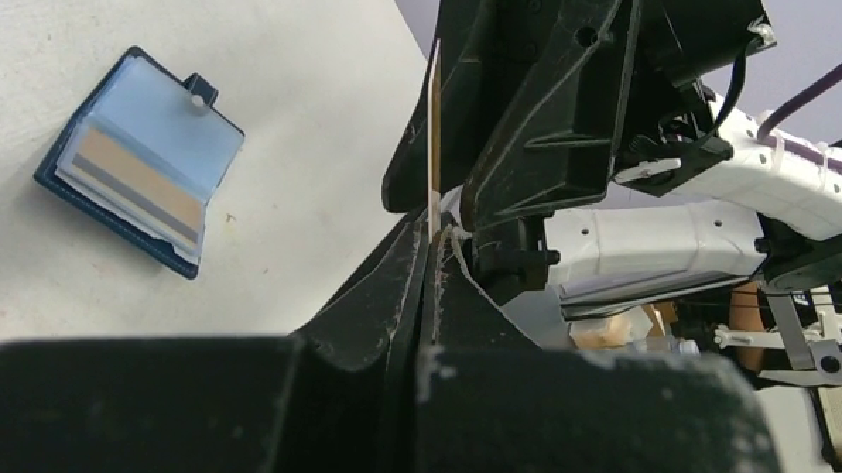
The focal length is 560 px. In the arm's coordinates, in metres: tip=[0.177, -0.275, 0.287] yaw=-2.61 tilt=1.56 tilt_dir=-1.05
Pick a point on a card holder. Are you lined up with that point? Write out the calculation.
Card holder: pixel (143, 156)
Spot straight below the gripper: (1, 400)
Offset right in the picture ~ 0.004 m
Offset up in the picture ~ 0.155 m
Picture right, in the arm's axes = (cos(yaw), sin(yaw)) = (cos(-2.61), sin(-2.61)) = (-0.862, -0.507)
Picture up, in the arm's axes = (-sin(yaw), cos(yaw)) = (0.507, -0.862)
Move = offset right * picture right + offset up * picture up = 0.004 * (-0.862, -0.507) + 0.155 * (0.507, -0.862) = (0.075, -0.136) m
Target = tip + move = (0.177, -0.275) + (0.075, -0.136) = (0.252, -0.411) m
Distance to move = sqrt(0.075**2 + (-0.136)**2) = 0.155 m
Lined up (within 0.02 m)? 0.155 >= 0.02, so no
